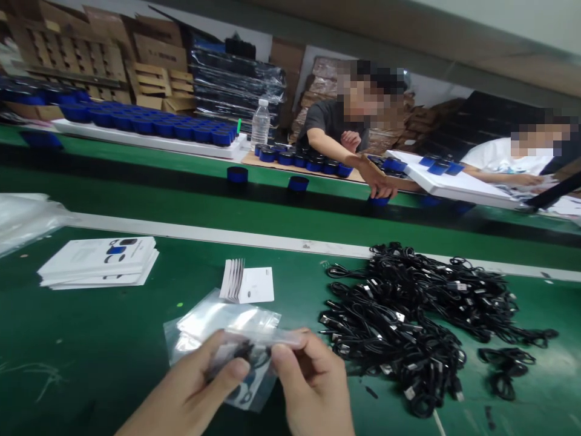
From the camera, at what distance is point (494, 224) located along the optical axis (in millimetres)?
782

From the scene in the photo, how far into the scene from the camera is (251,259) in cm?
36.0

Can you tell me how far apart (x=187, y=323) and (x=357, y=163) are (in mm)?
590

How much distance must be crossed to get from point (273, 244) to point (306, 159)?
51.2 cm

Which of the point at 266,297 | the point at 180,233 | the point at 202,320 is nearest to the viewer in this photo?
the point at 202,320

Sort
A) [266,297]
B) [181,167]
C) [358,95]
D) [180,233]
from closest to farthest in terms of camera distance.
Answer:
[266,297] < [180,233] < [181,167] < [358,95]

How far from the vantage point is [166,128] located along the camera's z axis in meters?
0.64

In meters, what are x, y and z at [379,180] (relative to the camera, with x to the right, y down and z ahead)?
(0.248, -0.137, 0.512)

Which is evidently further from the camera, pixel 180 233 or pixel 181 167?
pixel 181 167

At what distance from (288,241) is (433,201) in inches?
25.09

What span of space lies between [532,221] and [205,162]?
1.53 metres

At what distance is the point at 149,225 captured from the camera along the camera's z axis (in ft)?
1.28

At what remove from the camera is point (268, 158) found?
0.72 meters

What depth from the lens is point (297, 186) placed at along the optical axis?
0.59 m

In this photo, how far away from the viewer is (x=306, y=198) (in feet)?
2.08

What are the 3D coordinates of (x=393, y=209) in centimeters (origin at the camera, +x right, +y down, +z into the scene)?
(38.9, -4.2, 69.4)

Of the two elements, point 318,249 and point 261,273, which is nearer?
point 261,273

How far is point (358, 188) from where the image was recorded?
2.326 ft

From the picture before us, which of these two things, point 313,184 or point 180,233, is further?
point 313,184

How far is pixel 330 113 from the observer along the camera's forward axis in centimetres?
76.3

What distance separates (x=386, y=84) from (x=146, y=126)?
0.83m

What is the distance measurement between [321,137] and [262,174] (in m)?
0.27

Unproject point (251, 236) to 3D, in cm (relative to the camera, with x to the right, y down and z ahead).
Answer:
(-8.2, 5.2, 40.3)
